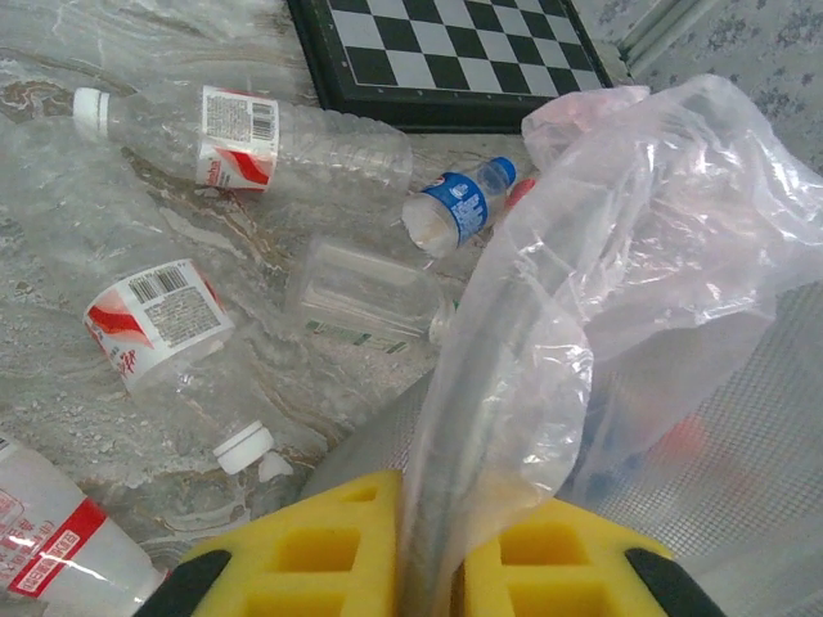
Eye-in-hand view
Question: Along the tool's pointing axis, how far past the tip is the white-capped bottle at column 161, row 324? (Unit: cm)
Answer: About 16.8 cm.

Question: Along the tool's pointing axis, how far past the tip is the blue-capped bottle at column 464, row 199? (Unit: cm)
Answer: About 32.8 cm.

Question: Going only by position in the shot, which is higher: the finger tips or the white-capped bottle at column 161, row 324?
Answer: The white-capped bottle at column 161, row 324.

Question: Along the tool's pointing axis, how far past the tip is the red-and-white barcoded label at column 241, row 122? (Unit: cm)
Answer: About 28.2 cm.

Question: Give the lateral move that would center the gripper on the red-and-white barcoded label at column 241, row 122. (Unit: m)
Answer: Left: 0.121 m.

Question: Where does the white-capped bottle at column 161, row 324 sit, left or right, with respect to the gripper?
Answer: Left.

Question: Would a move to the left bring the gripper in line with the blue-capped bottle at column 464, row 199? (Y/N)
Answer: N.

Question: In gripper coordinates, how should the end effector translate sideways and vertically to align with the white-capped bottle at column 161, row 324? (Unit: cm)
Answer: Left: 14.0 cm and down: 5.1 cm.

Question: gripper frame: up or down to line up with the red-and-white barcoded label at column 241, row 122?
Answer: Up.

